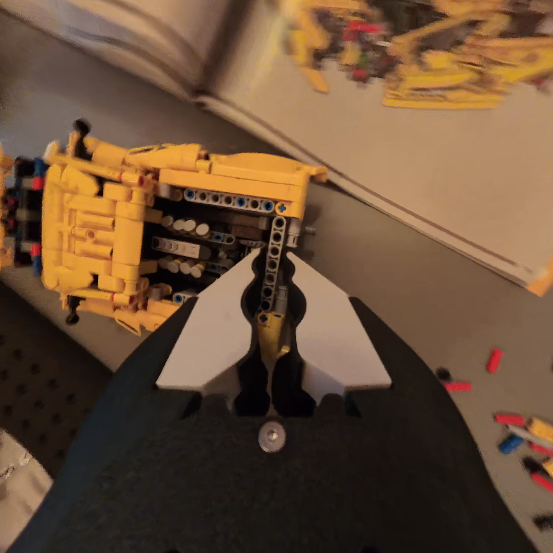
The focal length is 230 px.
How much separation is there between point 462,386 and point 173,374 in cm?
18.5

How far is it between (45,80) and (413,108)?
0.953 feet

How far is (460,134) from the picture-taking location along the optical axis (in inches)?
5.62

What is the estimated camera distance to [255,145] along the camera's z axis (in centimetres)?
16.9

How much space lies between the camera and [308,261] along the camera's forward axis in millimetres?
171

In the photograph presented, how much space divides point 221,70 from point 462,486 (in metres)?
0.220

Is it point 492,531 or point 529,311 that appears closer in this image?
point 492,531

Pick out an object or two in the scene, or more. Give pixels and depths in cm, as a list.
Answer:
- grey perforated beam (274, 257): 13.0 cm
- table (389, 299): 16.3 cm
- yellow lego model (119, 227): 12.0 cm
- instruction booklet (419, 167): 14.9 cm

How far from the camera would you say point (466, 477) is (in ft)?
0.154

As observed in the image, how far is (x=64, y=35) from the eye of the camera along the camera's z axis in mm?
182

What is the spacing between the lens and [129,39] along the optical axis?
0.150 m

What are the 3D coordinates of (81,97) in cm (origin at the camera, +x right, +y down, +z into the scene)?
(-16.0, -14.7, 19.1)

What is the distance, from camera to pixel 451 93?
0.140 m

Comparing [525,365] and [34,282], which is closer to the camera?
[525,365]

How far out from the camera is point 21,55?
0.647ft

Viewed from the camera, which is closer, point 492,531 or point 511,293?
point 492,531

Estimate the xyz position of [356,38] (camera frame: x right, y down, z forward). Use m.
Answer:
(0.049, -0.144, 0.141)

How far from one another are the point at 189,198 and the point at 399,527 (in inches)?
5.92
